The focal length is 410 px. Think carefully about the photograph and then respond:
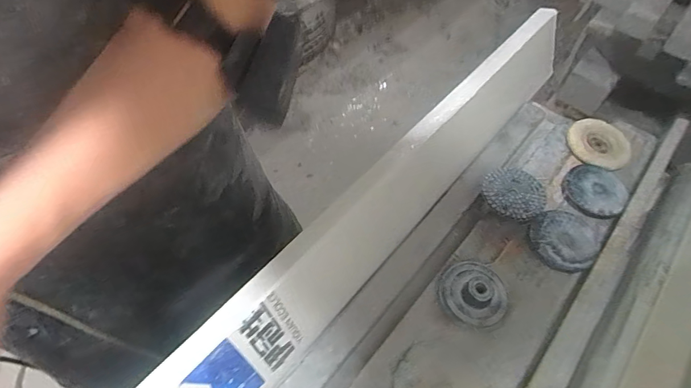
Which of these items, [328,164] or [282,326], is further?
[328,164]

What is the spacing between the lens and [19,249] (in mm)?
226

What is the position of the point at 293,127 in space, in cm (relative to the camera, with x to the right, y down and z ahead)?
(-18.4, -23.7, 147.2)

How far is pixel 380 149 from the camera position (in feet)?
4.65

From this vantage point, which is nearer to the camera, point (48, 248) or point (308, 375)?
point (48, 248)

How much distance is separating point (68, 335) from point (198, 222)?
21.4 centimetres

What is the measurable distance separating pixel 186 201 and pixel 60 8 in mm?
267

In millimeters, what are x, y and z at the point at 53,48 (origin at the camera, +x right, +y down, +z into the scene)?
(-175, -87, 247)

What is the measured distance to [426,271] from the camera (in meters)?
0.47

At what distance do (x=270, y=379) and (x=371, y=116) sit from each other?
122.1 cm

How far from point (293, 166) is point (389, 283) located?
37.69 inches

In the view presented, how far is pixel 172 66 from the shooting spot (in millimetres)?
250

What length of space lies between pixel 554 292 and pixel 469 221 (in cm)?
12.4

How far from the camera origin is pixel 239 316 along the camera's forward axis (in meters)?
0.35

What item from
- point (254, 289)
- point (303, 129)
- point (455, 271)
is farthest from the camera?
point (303, 129)

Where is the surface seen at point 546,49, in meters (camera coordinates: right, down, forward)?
(0.331, -0.238, 0.678)

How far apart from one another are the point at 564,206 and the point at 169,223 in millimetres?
496

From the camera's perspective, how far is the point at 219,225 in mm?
560

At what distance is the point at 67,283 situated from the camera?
0.46 meters

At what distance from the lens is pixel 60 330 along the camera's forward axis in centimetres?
49.9

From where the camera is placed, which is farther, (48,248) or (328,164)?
(328,164)

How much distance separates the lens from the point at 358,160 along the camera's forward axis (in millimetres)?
1403

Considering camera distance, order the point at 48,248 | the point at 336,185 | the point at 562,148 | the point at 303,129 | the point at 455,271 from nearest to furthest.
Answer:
the point at 48,248, the point at 455,271, the point at 562,148, the point at 336,185, the point at 303,129
